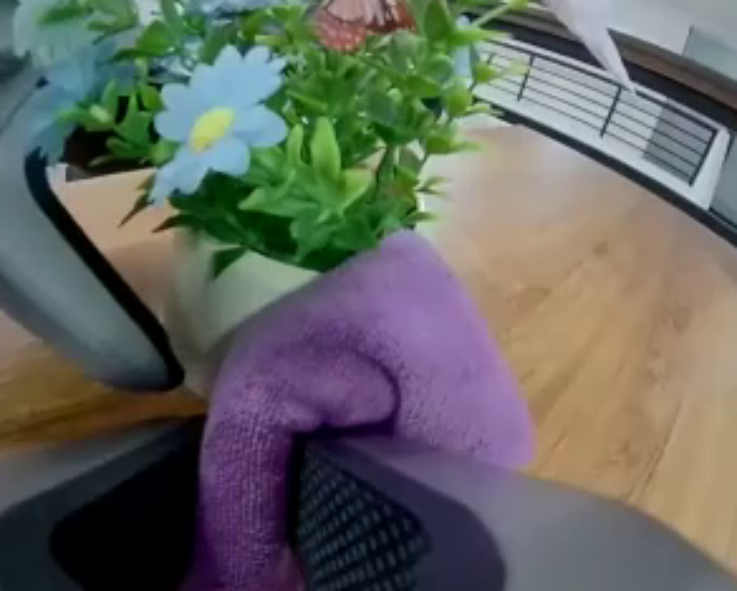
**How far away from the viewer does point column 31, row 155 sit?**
~73 mm

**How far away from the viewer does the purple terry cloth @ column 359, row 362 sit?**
~100 mm

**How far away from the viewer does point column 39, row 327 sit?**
~85 mm

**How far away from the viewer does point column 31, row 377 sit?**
~124 mm

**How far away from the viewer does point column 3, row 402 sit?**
~112 mm

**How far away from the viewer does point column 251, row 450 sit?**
~89 mm

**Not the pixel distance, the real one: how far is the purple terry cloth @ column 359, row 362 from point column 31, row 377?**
~144 mm

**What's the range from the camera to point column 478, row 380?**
~113 mm

